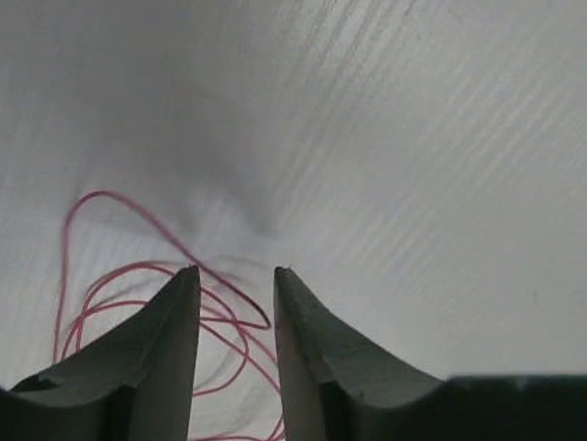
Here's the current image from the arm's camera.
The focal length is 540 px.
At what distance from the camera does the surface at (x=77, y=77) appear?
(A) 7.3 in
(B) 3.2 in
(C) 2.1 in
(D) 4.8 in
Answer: D
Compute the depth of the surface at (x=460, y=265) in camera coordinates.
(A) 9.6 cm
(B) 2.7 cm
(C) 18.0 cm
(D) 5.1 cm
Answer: C
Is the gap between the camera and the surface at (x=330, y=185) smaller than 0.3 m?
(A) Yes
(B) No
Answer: A
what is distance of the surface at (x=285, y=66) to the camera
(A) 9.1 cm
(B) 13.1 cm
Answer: B
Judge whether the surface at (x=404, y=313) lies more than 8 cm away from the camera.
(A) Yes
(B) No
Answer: A
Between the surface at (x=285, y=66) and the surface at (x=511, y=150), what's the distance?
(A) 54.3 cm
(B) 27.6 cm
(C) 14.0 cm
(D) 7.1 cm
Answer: D
